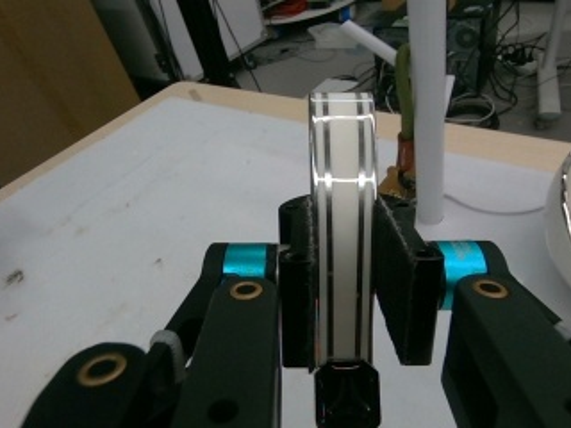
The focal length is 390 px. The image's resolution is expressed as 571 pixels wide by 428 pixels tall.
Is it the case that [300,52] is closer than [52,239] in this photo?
No

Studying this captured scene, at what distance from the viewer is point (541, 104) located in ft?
4.473

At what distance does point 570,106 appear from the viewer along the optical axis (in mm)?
1436

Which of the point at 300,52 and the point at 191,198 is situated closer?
the point at 191,198

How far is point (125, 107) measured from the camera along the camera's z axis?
2057mm

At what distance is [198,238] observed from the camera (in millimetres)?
376

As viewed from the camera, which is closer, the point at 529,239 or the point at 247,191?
the point at 529,239

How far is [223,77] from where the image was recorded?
4.896 feet

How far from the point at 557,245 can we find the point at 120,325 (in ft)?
1.029

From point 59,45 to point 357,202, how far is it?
207.9cm

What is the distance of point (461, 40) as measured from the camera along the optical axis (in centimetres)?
150.6

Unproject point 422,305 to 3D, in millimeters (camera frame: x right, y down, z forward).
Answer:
(26, 18, 73)

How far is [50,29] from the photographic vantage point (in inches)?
67.13

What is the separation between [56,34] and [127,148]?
1570 mm

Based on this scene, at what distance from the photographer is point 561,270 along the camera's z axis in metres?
0.209

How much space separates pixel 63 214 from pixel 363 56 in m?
2.138

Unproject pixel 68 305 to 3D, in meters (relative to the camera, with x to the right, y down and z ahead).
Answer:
(-0.191, 0.081, 0.351)
